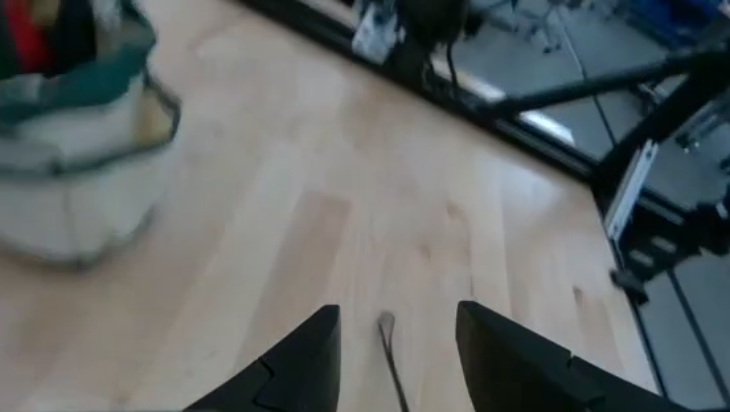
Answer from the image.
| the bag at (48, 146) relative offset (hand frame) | Left: 15.0 cm, up: 3.1 cm, forward: 9.9 cm |
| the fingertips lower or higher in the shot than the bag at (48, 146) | Lower |
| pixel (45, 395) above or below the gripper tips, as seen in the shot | Below |
